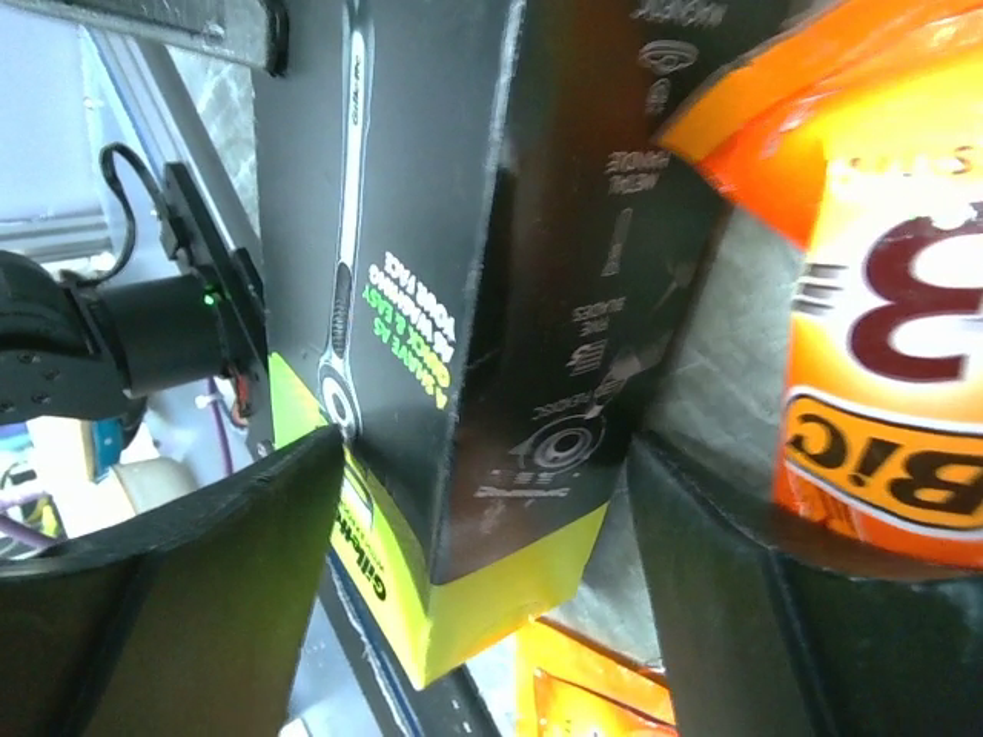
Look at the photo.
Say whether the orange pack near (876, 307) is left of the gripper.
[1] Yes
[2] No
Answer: 2
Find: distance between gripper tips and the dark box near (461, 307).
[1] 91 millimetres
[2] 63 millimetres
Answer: 2
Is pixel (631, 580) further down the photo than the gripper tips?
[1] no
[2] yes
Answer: 2
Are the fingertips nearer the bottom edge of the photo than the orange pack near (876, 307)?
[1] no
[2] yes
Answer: 2
